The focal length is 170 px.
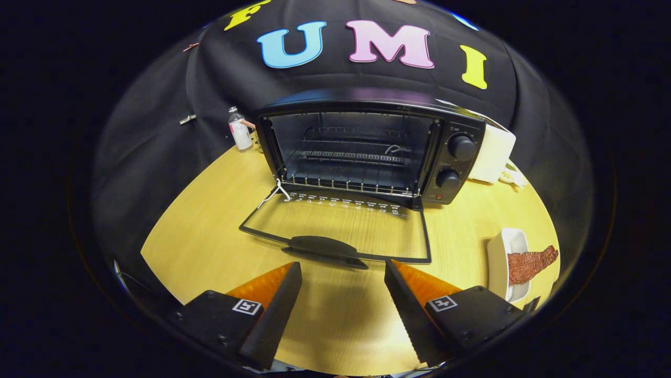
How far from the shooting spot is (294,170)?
1.073 feet

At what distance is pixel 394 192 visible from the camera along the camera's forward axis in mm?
255

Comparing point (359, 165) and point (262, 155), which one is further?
point (262, 155)

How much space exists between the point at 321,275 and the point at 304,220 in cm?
11.0

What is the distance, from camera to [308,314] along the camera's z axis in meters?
0.161

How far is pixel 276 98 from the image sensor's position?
2.006ft

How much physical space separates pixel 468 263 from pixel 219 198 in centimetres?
52.1

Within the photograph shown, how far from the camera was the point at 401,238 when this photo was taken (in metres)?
0.239

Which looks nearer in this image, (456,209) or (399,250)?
(399,250)

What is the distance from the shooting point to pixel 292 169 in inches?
12.58

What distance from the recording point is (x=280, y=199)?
0.322 m

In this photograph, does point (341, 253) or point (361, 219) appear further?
point (361, 219)

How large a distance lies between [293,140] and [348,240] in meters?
0.237

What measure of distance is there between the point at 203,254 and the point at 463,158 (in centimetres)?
46.5

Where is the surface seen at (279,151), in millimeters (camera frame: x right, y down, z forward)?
(-104, -85, 268)

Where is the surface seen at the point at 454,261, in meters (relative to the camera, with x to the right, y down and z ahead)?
(0.166, 0.109, 0.193)

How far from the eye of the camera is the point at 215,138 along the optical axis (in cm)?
67.7
